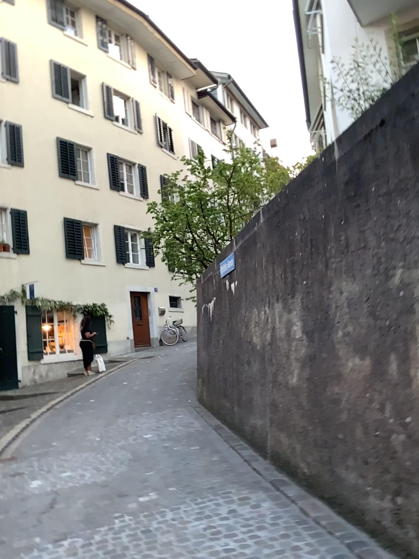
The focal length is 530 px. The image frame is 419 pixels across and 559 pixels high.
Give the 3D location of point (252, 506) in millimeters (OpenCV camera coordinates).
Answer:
(311, 1648, 3871)

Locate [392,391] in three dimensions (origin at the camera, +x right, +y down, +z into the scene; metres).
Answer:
(1.02, 0.63, 2.97)

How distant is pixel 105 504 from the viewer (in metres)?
4.32

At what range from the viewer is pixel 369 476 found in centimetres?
317

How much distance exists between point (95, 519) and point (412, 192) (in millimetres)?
3216

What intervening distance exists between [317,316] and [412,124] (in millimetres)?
1654

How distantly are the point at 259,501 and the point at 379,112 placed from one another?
283cm

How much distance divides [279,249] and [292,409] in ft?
4.64

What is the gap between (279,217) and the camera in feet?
16.0

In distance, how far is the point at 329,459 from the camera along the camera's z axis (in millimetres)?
3719

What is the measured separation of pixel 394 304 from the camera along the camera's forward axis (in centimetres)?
296

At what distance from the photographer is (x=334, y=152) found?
3734mm

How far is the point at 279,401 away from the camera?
4.74m

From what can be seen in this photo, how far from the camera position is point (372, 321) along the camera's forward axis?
3196 mm

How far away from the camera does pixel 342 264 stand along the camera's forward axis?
360 centimetres

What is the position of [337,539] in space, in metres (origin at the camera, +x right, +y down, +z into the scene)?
(0.76, 1.55, 3.18)

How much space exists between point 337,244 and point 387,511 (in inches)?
66.7
